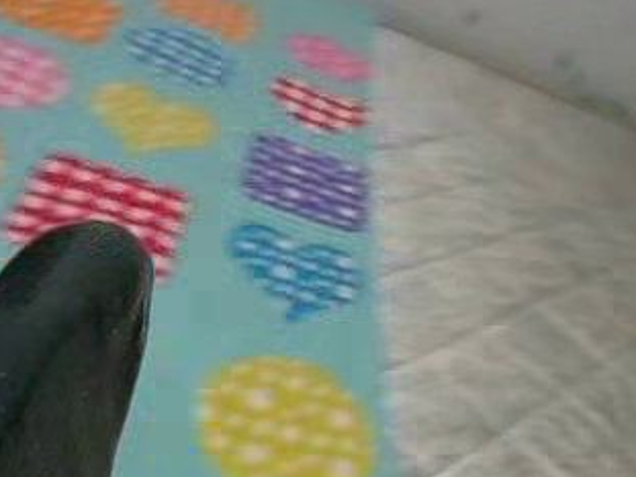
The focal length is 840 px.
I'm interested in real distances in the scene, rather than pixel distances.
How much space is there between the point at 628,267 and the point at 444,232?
26.0 cm

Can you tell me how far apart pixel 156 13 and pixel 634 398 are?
68.3cm

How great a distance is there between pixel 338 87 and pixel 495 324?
412 mm

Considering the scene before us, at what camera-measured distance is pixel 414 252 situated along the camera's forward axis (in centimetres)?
82.2

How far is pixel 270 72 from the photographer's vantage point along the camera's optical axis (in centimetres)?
100.8

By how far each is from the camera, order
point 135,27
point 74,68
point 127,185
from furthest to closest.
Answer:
point 135,27, point 74,68, point 127,185

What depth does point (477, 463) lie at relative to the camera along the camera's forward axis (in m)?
0.622

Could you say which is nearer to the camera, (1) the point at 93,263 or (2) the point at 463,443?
(1) the point at 93,263

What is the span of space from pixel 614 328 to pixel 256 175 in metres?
0.400

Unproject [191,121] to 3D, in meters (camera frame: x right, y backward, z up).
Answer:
(-0.126, -0.847, 0.117)

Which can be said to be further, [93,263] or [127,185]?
[127,185]

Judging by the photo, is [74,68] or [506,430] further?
[74,68]

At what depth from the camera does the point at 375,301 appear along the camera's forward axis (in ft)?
2.409

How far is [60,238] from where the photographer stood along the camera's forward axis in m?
0.093

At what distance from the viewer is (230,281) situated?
2.225ft

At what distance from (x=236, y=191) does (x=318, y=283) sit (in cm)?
12.7

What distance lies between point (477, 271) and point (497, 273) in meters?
0.027

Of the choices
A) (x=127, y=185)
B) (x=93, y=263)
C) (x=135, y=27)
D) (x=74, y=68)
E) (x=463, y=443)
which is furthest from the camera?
(x=135, y=27)

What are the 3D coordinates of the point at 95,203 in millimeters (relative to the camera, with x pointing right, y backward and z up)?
(-180, -692, 28)

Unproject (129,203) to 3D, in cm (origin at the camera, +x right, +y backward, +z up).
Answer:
(-15.6, -70.9, 2.9)

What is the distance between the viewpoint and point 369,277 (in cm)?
76.0

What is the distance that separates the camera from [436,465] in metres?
0.605

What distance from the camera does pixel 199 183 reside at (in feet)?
2.538
